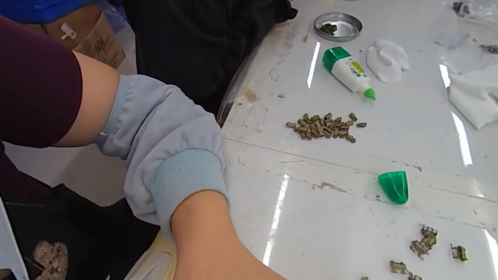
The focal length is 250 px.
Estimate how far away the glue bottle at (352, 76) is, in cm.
34.7
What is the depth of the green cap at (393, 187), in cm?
24.9
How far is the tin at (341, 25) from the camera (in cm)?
43.6
